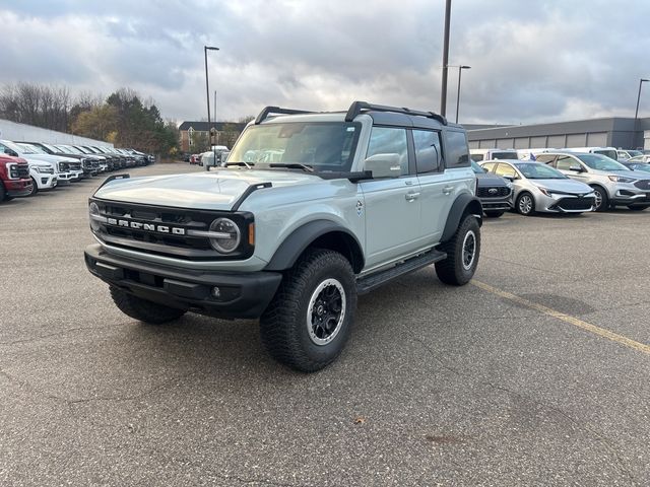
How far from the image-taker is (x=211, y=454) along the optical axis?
263 centimetres

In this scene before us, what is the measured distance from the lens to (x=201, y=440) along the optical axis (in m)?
2.75

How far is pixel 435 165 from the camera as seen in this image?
5.40m

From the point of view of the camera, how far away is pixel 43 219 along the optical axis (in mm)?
11109

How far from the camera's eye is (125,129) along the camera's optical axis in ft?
250

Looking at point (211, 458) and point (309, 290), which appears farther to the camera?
point (309, 290)

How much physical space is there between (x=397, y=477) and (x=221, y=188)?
7.00ft

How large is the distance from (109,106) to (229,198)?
79.9 meters

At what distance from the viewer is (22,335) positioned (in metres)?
4.20

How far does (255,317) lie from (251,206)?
0.71 m

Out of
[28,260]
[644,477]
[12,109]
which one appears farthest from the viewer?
[12,109]

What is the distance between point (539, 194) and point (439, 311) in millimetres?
8921

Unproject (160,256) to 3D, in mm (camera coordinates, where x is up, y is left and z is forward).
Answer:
(-87, 1130, 3324)

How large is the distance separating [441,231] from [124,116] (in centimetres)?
8127

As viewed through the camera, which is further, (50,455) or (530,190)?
(530,190)

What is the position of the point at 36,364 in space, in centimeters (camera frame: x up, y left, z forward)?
(-91, 218, 363)

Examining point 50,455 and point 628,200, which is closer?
point 50,455

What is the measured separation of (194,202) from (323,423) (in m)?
1.62

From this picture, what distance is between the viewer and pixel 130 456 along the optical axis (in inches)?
103

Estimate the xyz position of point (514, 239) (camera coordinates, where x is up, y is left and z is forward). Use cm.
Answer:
(7, -363, 924)

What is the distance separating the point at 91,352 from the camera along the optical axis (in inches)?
152

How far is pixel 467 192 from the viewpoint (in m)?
5.95

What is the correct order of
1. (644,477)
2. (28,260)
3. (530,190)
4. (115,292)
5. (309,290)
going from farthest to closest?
(530,190), (28,260), (115,292), (309,290), (644,477)
